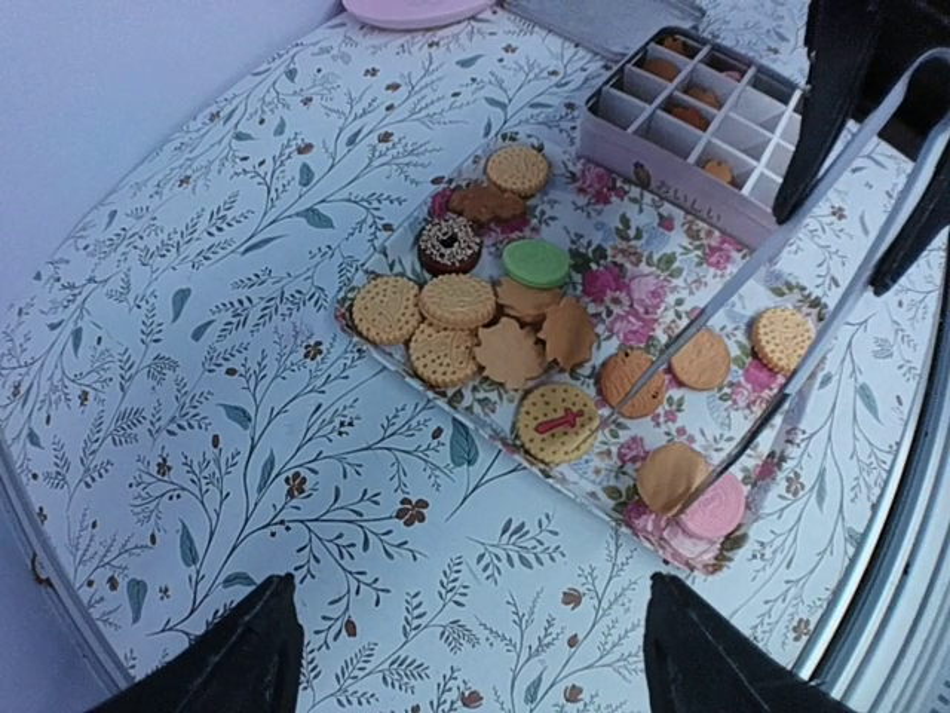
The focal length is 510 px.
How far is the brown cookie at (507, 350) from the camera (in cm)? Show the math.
Physical size ≈ 3.8 cm
Edge pixels: (495, 326), (525, 384)
Size in the image = √((525 − 495)² + (384 − 326)²) = 65 px
Depth = focal length × physical size ÷ size in the image = 510 × 3.8 ÷ 65 = 29.8 cm
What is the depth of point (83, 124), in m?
0.36
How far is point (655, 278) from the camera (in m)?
0.33
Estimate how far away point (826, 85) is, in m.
0.12
